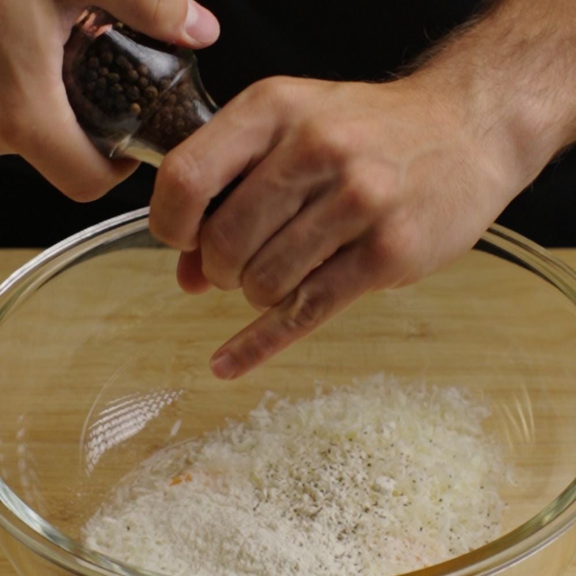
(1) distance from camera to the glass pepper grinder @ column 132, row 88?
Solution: 0.550 metres
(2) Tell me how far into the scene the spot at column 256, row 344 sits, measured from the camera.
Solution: 0.580 metres
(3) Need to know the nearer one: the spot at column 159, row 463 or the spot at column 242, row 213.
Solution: the spot at column 242, row 213
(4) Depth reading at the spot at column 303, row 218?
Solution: 0.555 metres
